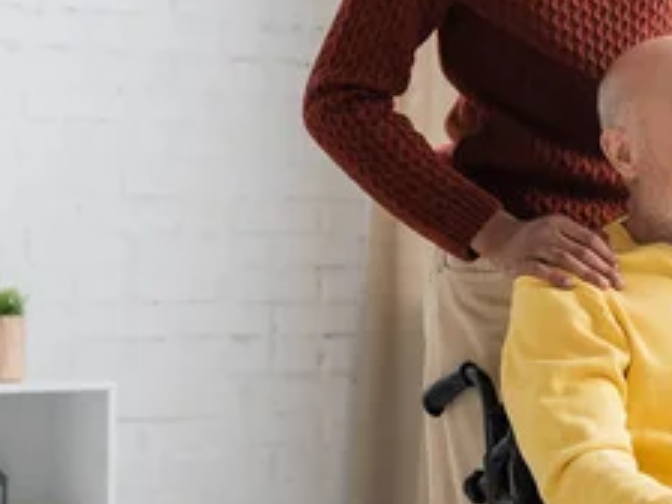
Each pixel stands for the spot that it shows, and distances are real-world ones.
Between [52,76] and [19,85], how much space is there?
7cm

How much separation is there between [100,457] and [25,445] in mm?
257

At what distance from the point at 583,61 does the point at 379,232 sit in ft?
7.18

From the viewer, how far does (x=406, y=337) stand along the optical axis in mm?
4396

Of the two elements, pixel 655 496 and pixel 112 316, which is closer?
pixel 655 496

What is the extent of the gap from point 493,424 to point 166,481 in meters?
2.43

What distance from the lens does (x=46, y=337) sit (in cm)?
433

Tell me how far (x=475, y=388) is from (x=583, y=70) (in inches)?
14.3

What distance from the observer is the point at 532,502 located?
2023mm

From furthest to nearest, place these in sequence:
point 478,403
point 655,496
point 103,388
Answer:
point 103,388 > point 478,403 > point 655,496

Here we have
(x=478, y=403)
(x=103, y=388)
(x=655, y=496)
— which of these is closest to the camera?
(x=655, y=496)

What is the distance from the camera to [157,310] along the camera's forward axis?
4.43 meters

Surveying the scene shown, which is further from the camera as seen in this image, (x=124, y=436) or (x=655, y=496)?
(x=124, y=436)

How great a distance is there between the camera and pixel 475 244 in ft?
6.98

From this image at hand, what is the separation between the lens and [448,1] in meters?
2.24

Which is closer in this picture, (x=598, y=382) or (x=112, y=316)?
(x=598, y=382)

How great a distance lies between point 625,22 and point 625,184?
0.18 m

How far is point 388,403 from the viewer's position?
4430mm

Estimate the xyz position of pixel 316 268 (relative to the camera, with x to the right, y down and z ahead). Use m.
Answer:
(-0.04, 0.04, 4.61)

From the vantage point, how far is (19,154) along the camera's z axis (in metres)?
4.30

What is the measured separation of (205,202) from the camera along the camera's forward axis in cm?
449

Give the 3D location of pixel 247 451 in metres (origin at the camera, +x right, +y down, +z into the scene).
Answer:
(-0.19, 0.43, 4.54)

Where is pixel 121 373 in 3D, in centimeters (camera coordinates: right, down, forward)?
(-45, 25, 440)
